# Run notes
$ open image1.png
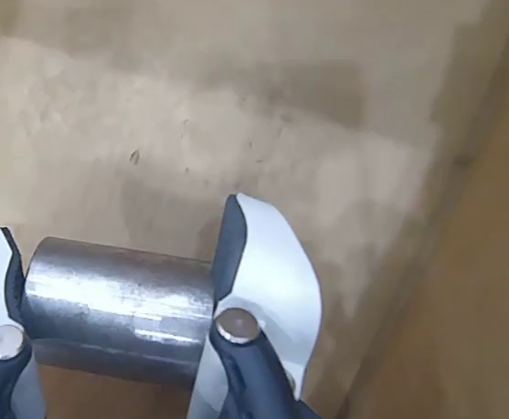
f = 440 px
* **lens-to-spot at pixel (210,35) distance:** 21.1 cm
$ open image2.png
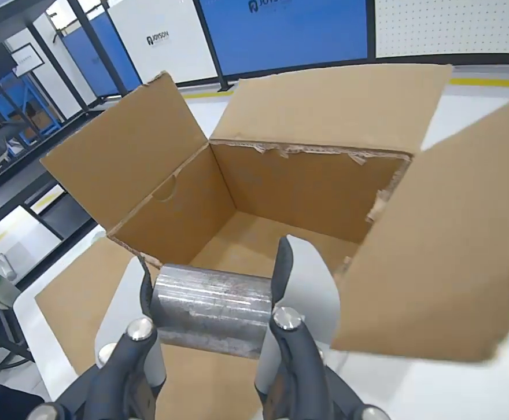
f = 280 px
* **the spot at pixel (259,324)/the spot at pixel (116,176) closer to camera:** The spot at pixel (259,324)
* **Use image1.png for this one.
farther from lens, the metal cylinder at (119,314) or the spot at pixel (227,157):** The spot at pixel (227,157)
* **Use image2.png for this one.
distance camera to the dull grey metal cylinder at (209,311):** 10.6 cm
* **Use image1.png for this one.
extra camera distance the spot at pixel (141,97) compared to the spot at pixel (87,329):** 11.1 cm
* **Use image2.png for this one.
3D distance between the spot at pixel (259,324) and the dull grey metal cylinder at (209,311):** 2.0 cm
